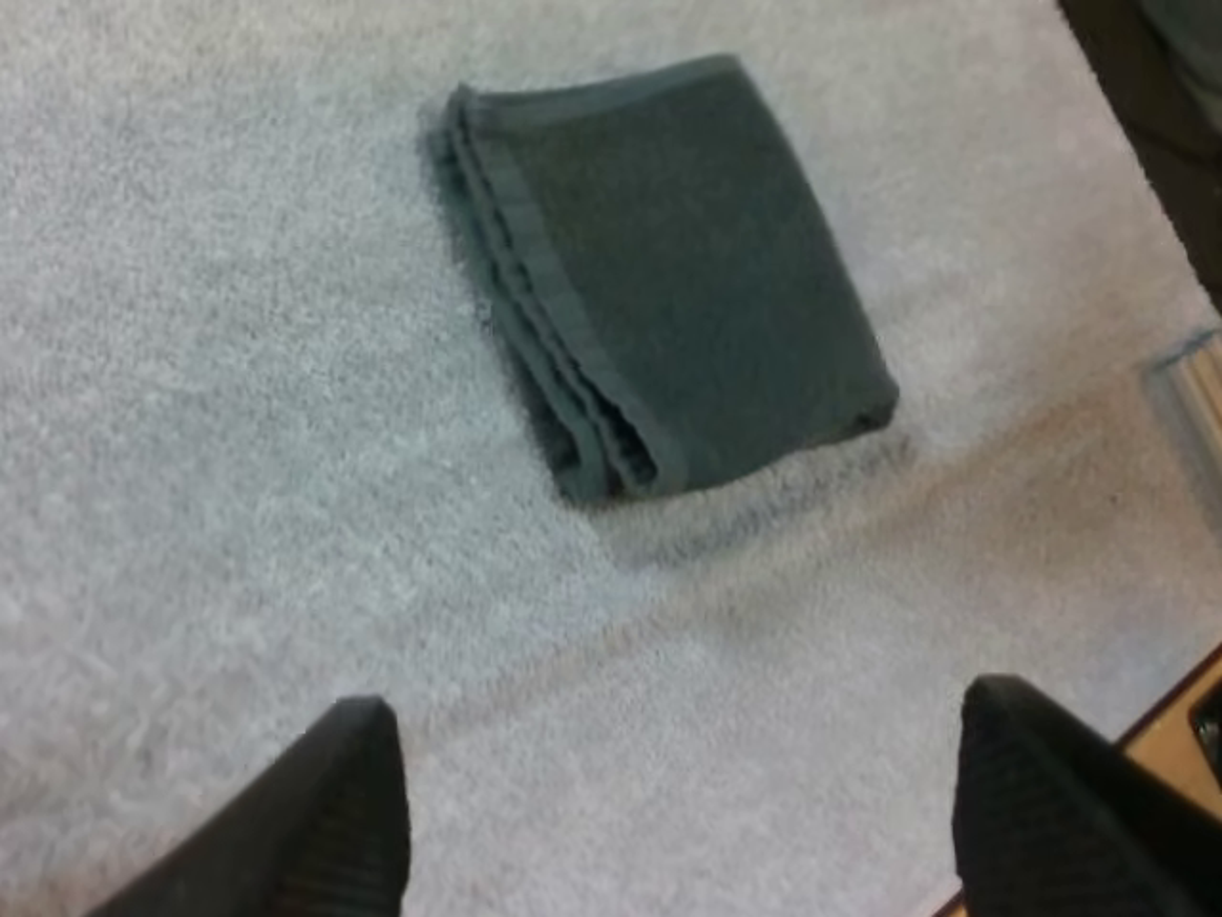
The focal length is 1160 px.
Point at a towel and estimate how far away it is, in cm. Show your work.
Position in the image: (676, 310)
Opposite edges: (592, 86), (742, 475)
Span in pixels = √((742 − 592)² + (475 − 86)²) = 417 px
True span ≈ 15.3 cm
Distance = focal length × true span ÷ span in pixels = 1160 × 15.3 ÷ 417 = 42.6 cm
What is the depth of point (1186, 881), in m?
0.077
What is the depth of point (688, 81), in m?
0.449
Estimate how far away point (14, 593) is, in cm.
28.4
